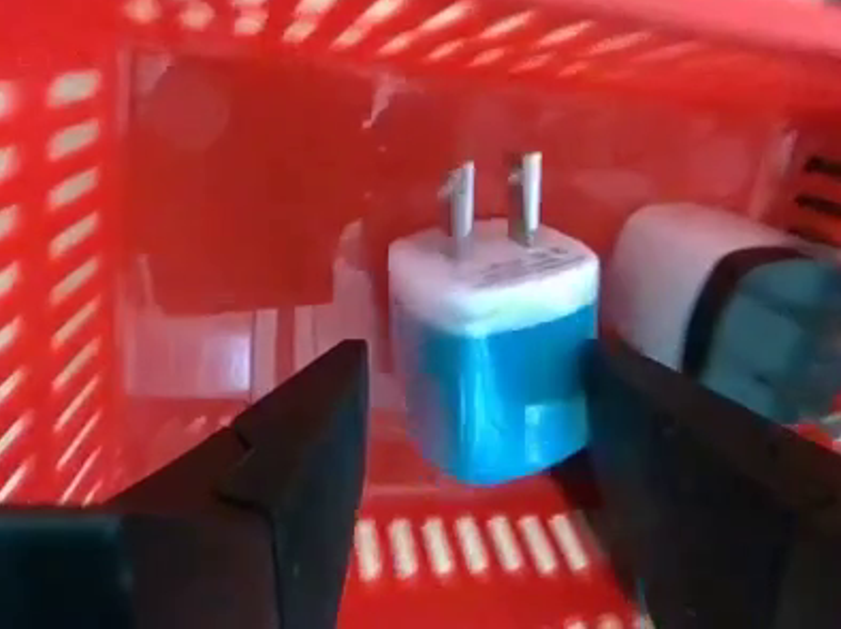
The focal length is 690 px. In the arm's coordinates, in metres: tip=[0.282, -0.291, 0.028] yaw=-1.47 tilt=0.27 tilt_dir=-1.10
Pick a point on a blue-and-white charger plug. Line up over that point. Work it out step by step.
Blue-and-white charger plug: at (489, 363)
Going straight down, the gripper lands at: (476, 367)
Error right in the picture ≈ -0.001 m
Error up in the picture ≈ 0.004 m
Picture right, in the arm's axes = (cos(yaw), sin(yaw)) = (cos(-1.47), sin(-1.47)) = (0.101, -0.995)
Picture up, in the arm's axes = (-sin(yaw), cos(yaw)) = (0.995, 0.101)
Move = error right × picture right + error up × picture up = -0.001 × (0.101, -0.995) + 0.004 × (0.995, 0.101) = (0.004, 0.001) m
New position = tip + move = (0.282, -0.291) + (0.004, 0.001) = (0.286, -0.290) m
Length of the move = √(0.004² + 0.001²) = 0.004 m
Lined up before the move (within 0.02 m)? 0.004 < 0.02, so yes
